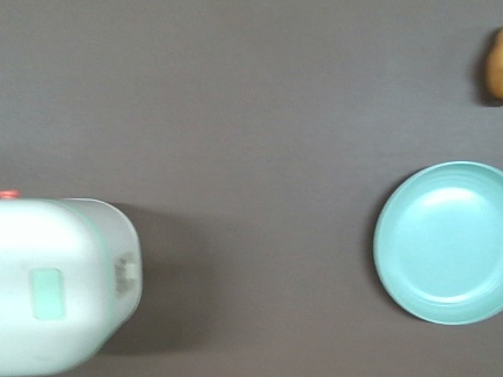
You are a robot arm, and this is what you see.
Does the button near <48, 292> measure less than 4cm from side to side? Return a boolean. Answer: True
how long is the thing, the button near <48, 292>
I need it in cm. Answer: About 4.5cm.
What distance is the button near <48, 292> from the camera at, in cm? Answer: About 38.2cm.
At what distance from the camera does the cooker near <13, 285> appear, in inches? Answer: About 14.9in.
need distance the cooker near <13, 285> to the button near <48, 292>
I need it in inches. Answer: About 1.1in.
